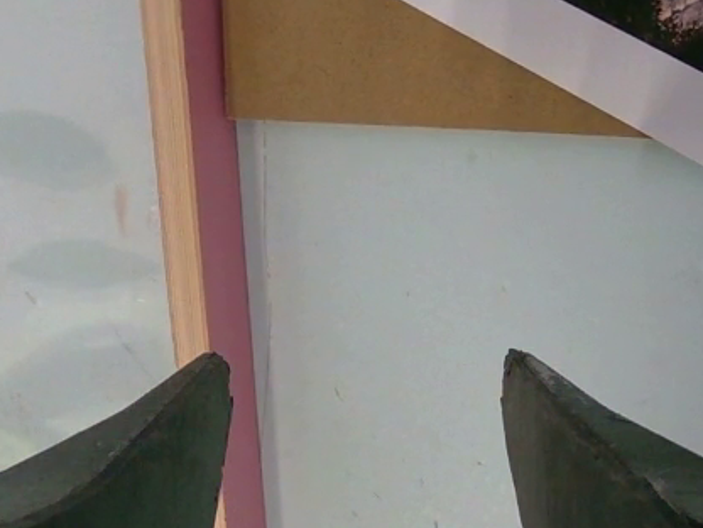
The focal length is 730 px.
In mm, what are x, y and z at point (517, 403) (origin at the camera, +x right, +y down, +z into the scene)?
(30, 25, 131)

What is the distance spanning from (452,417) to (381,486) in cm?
3.7

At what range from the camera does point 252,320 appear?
0.784 ft

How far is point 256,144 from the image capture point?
223 mm

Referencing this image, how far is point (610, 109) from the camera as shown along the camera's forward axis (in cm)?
16.6

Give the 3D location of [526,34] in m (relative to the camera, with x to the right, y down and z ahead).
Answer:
(0.042, -0.054, 0.173)

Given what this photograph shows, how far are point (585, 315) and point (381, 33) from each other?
0.296 ft

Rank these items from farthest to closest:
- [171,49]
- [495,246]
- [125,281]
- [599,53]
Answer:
[125,281]
[171,49]
[495,246]
[599,53]

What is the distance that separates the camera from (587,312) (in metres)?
0.181

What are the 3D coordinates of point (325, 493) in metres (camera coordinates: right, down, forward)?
(-0.009, 0.076, 0.238)

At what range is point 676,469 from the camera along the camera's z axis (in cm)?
8.4

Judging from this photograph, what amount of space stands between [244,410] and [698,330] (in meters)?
0.143

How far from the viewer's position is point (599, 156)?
6.75 inches

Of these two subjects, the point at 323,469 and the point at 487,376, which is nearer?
the point at 487,376

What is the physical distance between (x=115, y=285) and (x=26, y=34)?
0.095 meters

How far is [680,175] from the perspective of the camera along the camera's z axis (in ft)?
0.535

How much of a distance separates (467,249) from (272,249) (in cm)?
6.5

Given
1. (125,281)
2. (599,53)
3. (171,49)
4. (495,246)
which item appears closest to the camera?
(599,53)

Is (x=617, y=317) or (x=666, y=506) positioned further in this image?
(x=617, y=317)

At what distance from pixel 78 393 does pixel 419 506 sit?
0.153 meters

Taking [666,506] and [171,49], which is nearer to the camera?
[666,506]

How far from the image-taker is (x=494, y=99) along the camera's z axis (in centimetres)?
18.1

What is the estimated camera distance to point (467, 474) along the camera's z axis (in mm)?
209
